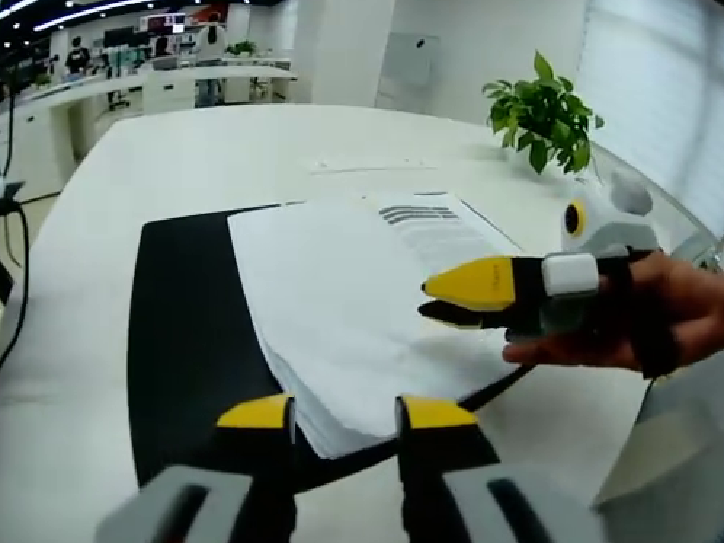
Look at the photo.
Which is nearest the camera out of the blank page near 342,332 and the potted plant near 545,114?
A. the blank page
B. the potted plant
A.
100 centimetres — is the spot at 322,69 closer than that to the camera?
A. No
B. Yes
A.
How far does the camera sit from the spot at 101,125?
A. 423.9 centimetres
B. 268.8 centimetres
B.
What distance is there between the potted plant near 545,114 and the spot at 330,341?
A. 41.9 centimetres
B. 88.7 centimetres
B.
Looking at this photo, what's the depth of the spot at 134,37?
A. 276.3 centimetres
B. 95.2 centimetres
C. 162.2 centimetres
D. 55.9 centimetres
A.
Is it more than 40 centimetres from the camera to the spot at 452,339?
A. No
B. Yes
A.
